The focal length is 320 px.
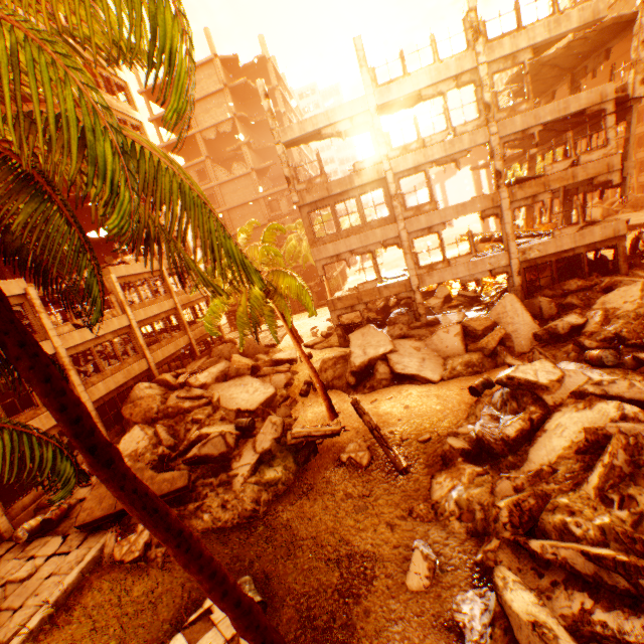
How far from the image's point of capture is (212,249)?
16.6 ft

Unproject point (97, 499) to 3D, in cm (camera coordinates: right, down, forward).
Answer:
(-797, 629, 1141)

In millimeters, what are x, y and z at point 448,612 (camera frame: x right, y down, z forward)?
(2428, 5582, 6191)

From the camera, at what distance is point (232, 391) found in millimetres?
18375

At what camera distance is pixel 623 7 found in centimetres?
2239

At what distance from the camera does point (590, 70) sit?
17047 mm

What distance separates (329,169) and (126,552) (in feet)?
263

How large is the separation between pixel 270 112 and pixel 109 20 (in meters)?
16.0

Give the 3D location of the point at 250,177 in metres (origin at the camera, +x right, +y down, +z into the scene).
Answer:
(-8.83, -17.71, 39.50)

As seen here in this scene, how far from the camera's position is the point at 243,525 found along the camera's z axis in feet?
34.8

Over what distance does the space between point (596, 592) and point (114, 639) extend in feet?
32.4

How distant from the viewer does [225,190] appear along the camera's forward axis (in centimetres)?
4034

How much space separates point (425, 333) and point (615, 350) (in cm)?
777

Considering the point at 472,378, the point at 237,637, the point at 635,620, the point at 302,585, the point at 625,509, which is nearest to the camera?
the point at 635,620

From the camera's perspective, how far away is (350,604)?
7.02 m

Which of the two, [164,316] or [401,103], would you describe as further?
[164,316]

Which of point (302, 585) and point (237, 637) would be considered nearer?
point (237, 637)

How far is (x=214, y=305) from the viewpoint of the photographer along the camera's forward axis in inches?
516

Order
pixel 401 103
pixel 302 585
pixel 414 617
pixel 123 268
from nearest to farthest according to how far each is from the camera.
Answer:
pixel 414 617 < pixel 302 585 < pixel 401 103 < pixel 123 268

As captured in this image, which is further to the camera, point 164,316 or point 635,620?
point 164,316

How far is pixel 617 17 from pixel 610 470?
19068 mm

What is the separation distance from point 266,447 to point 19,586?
26.2ft

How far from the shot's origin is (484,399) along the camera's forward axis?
11516 millimetres
